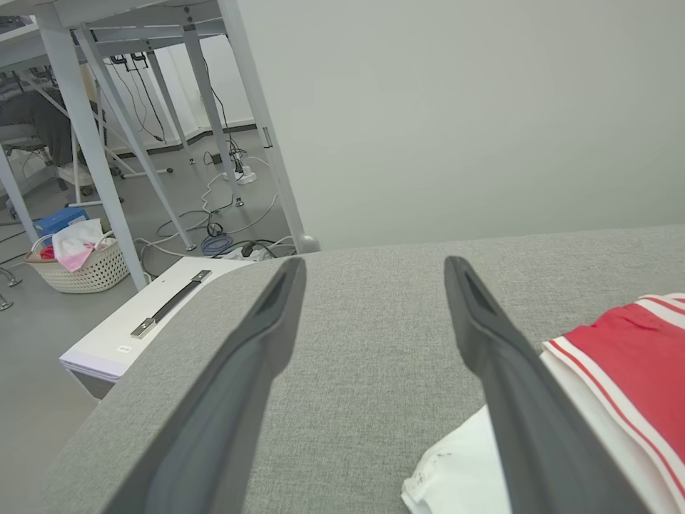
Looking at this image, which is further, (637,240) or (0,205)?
(0,205)

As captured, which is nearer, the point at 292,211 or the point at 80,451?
the point at 80,451

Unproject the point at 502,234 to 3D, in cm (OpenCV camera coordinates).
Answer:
(27.8, -3.9, 58.9)

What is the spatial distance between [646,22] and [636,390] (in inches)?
18.44

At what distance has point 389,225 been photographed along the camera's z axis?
0.630 metres

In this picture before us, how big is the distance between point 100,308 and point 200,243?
376mm

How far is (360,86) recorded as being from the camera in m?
0.500

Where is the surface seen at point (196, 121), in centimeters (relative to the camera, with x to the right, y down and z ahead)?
(-116.8, -109.1, 278.5)

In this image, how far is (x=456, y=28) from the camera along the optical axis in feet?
1.416

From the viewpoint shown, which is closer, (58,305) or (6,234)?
(58,305)

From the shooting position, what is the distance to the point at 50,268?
1137 mm

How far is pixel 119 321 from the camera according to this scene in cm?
70.6

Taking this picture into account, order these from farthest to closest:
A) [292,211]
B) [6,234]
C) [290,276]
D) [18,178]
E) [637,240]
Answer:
[18,178] → [6,234] → [292,211] → [637,240] → [290,276]

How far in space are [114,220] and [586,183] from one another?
1.054 metres

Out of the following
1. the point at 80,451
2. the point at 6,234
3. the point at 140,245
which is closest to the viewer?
the point at 80,451

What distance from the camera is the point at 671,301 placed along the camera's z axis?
21.9 centimetres

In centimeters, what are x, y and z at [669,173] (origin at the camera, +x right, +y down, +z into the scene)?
(48.9, -12.4, 47.7)

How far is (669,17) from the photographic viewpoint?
1.227 feet

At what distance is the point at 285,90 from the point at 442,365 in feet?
1.543

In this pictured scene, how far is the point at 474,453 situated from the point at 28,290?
171.6 cm

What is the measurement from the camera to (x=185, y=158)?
2.481m

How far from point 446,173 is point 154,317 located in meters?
0.602

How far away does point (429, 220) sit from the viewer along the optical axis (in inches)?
23.90
